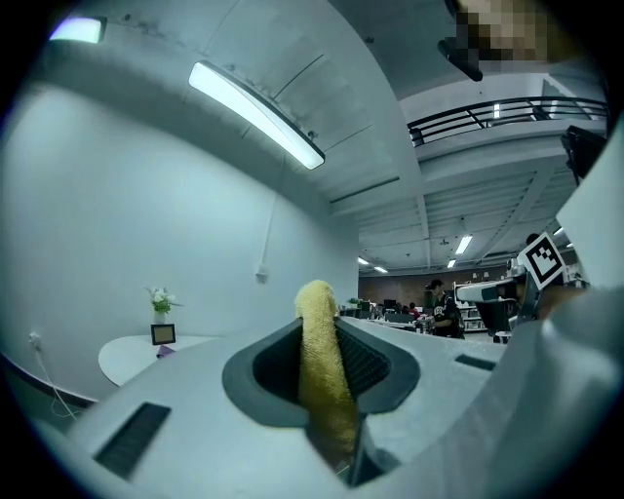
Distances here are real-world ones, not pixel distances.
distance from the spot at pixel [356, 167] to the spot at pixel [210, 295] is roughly 1.90 metres
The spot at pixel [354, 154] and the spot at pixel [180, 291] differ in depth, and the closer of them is the spot at pixel [180, 291].
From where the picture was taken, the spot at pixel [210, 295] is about 0.91 metres away.
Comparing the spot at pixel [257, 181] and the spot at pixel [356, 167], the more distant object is the spot at pixel [356, 167].
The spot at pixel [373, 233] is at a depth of 3.18 metres.
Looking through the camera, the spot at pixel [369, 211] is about 2.44 metres away.
